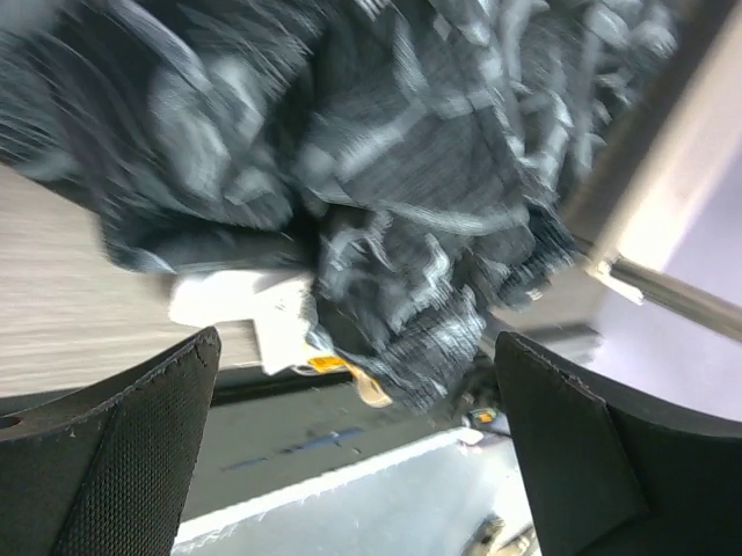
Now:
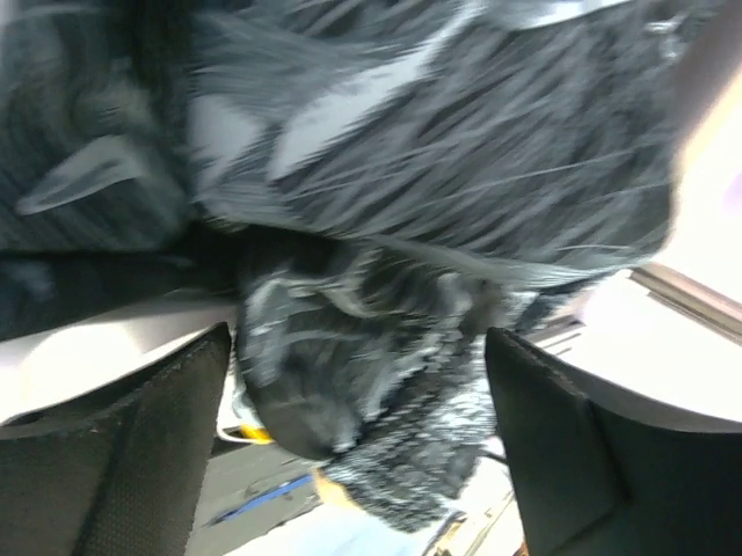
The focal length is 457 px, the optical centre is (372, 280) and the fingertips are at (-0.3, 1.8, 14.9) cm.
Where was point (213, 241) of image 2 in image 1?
[302, 227]
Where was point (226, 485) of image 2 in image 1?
[293, 423]
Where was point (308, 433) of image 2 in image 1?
[360, 336]
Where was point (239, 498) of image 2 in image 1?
[302, 437]
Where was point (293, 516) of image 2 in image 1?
[341, 464]
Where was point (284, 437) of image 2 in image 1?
[344, 341]
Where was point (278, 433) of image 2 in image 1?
[340, 338]
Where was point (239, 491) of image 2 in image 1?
[302, 430]
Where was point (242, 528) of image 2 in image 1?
[304, 465]
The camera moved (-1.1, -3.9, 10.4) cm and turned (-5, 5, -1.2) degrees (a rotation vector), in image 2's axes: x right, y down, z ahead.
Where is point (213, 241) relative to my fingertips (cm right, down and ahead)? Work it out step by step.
In image 1: (302, 227)
Lens distortion: small
Corrected for the turn = (302, 227) rotated by (5, -5, 1.2) degrees = (261, 183)
Disparity in y = 183 - 241 = -58 px
Pixels from centre = 183 - 280 = -97 px
Depth = (focal length × move down - pixels from centre × move ahead) / disparity = (457 × (-3.9) - (-97) × 10.4) / (-58) = (-1782.3 - (-1008.8)) / (-58) = -773.5 / (-58) = 13.3 cm
Right of the camera = (x - centre x) × depth / focal length = (213 - 372) × 13.3 / 457 = -4.6 cm
Down from the camera = (y - centre y) × depth / focal length = (241 - 280) × 13.3 / 457 = -1.1 cm
Offset = (right, down, depth) - fingertips = (-4.6, -1.1, 13.3) - (-0.3, 1.8, 14.9) = (-4.3, -2.9, -1.6) cm
Would the fingertips close on that exact spot? no
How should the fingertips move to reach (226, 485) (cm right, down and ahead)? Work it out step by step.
In image 1: (293, 423)
Lens distortion: small
Corrected for the turn = (293, 423) rotated by (5, -5, 1.2) degrees = (251, 380)
Disparity in y = 380 - 485 = -105 px
Pixels from centre = 380 - 280 = 100 px
Depth = (focal length × move down - pixels from centre × move ahead) / disparity = (457 × (-3.9) - 100 × 10.4) / (-105) = (-1782.3 - 1040) / (-105) = -2822.3 / (-105) = 26.9 cm
Right of the camera ≈ -8.7 cm
Down from the camera ≈ 12.2 cm
Offset = (right, down, depth) - fingertips = (-8.7, 12.2, 26.9) - (-0.3, 1.8, 14.9) = (-8.4, 10.4, 12.0) cm
Would the fingertips close on that exact spot? no
